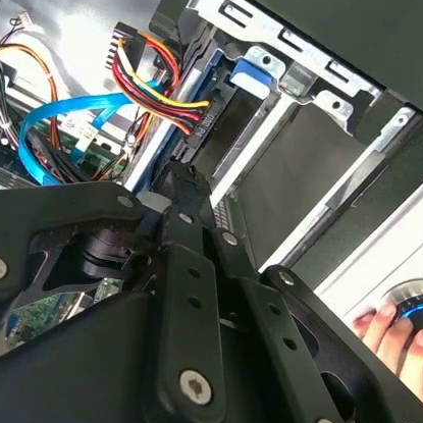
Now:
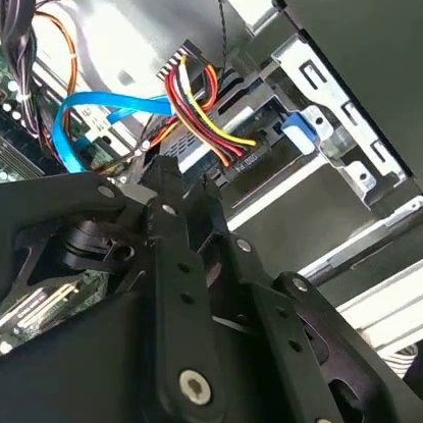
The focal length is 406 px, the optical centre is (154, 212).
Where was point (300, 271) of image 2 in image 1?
[300, 223]
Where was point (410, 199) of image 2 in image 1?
[394, 114]
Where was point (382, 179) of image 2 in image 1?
[355, 101]
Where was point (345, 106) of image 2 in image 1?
[282, 35]
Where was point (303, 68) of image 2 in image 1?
[223, 10]
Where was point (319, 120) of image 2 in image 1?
[266, 59]
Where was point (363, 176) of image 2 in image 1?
[336, 105]
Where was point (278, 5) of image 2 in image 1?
out of view
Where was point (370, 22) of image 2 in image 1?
out of view
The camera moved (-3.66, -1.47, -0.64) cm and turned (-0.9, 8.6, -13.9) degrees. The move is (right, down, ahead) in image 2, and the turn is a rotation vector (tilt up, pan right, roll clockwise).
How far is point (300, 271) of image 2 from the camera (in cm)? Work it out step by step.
In image 1: (300, 223)
Lens distortion: small
With the camera's turn undone = (300, 223) rotated by (0.9, -8.6, 13.9) degrees = (229, 243)
Parallax in x = 229 - 300 = -71 px
Pixels from centre = 229 - 154 = 75 px
Depth = (focal length * move right - pixels from centre * move ahead) / parallax = (406 * (-3.66) - 75 * (-0.64)) / (-71) = (-1485.96 - (-48)) / (-71) = -1437.96 / (-71) = 20.3 cm
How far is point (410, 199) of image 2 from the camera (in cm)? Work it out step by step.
In image 1: (394, 114)
Lens distortion: small
With the camera's turn undone = (394, 114) rotated by (0.9, -8.6, 13.9) degrees = (334, 164)
Parallax in x = 334 - 410 = -76 px
Pixels from centre = 334 - 154 = 180 px
Depth = (focal length * move right - pixels from centre * move ahead) / parallax = (406 * (-3.66) - 180 * (-0.64)) / (-76) = (-1485.96 - (-115.2)) / (-76) = -1370.76 / (-76) = 18.0 cm
